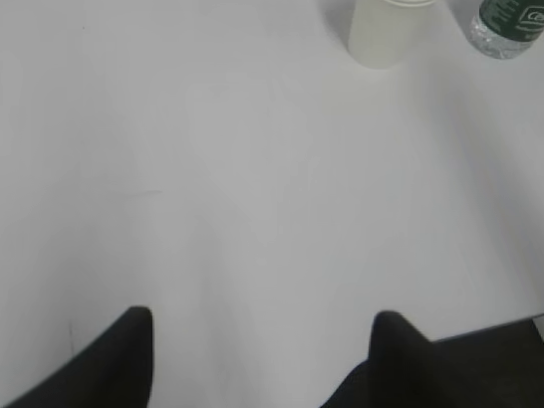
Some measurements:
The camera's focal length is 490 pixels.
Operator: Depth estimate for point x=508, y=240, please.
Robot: 37.6 centimetres
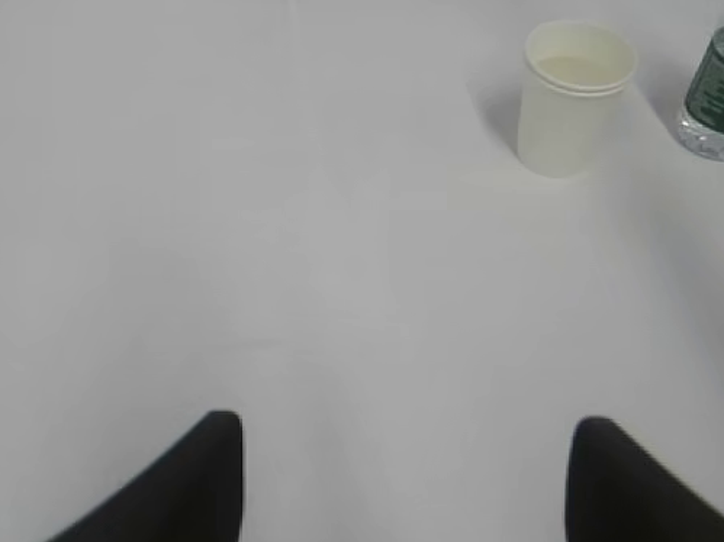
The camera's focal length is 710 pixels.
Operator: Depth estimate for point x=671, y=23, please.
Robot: 60.9 centimetres
